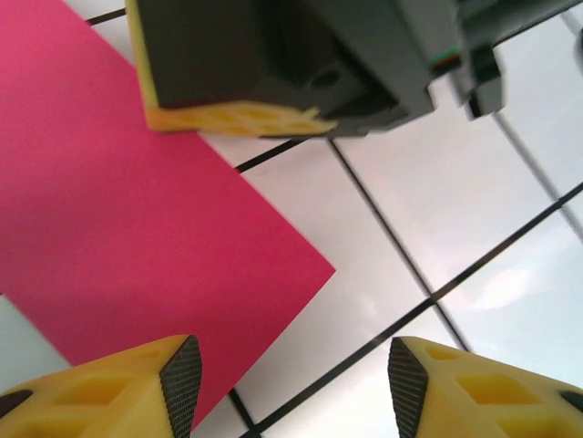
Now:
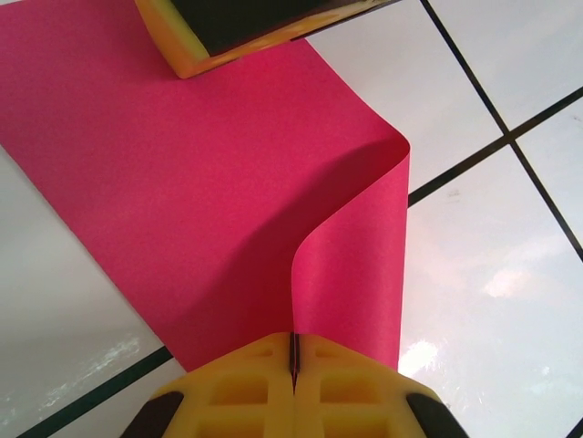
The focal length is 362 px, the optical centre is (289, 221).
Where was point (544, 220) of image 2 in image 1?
[348, 193]
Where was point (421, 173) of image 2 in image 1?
[235, 158]
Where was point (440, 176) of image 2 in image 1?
[253, 160]
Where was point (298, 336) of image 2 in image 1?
on the gripper
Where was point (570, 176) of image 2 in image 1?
[380, 158]
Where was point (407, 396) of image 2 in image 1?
on the gripper
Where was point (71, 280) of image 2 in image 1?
out of view
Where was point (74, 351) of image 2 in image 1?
out of view
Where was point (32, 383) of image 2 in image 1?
out of view
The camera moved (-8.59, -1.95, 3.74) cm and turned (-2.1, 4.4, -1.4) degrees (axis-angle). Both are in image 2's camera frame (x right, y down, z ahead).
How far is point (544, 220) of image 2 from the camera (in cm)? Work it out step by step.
Same point in image 1: (348, 193)
Lens distortion: small
Corrected for the turn = (348, 193) rotated by (2.1, -4.4, 1.4) degrees = (321, 181)
Parallax in x = 321 − 544 = -223 px
Pixels from centre = 321 − 289 = 32 px
Depth = (focal length × move right − pixels from centre × move ahead) ÷ parallax = (362 × (-8.59) − 32 × 3.74) ÷ (-223) = (-3109.58 − 119.68) ÷ (-223) = -3229.26 ÷ (-223) = 14.5 cm
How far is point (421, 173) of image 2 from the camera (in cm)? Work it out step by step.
Same point in image 1: (235, 158)
Lens distortion: small
Corrected for the turn = (235, 158) rotated by (2.1, -4.4, 1.4) degrees = (207, 142)
Parallax in x = 207 − 421 = -214 px
Pixels from centre = 207 − 289 = -82 px
Depth = (focal length × move right − pixels from centre × move ahead) ÷ parallax = (362 × (-8.59) − (-82) × 3.74) ÷ (-214) = (-3109.58 − (-306.68)) ÷ (-214) = -2802.9 ÷ (-214) = 13.1 cm
